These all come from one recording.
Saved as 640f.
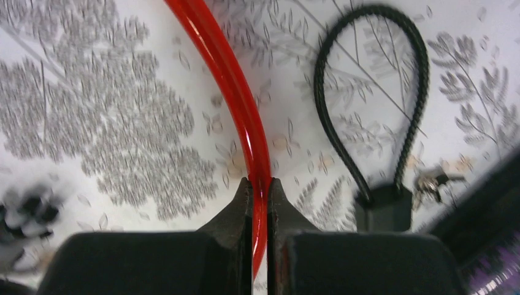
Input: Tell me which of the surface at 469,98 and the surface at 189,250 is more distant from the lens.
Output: Farther: the surface at 469,98
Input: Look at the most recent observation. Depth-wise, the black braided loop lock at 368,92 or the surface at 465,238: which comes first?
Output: The black braided loop lock at 368,92, I think.
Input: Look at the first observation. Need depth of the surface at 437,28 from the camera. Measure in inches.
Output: I'd estimate 5.2 inches.
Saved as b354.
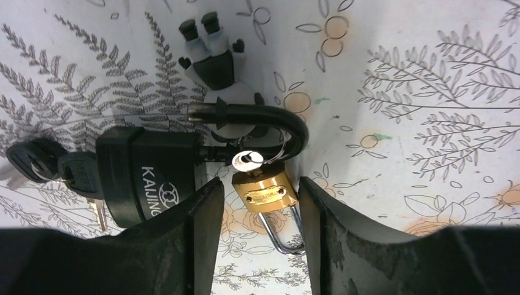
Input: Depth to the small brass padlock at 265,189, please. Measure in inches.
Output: That's 5.6 inches.
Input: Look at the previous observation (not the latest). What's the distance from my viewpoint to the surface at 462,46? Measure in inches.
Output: It's about 5.5 inches away.
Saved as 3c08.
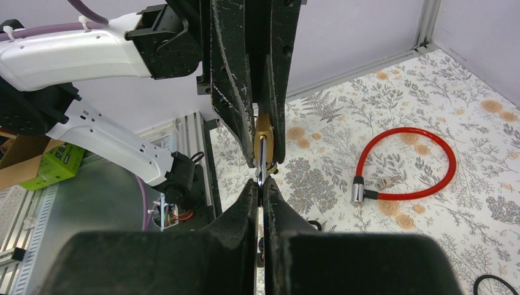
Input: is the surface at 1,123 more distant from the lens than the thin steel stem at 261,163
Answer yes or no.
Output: yes
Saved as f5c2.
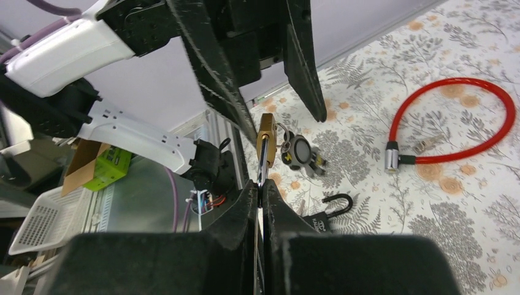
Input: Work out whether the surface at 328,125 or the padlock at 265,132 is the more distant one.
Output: The surface at 328,125, I'd say.
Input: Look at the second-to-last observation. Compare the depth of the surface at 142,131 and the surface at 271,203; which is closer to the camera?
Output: The surface at 271,203, by the look of it.
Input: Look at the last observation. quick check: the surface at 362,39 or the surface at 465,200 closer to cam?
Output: The surface at 465,200, it seems.
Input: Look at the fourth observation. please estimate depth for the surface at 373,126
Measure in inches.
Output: The camera is 21.9 inches from the surface at 373,126.
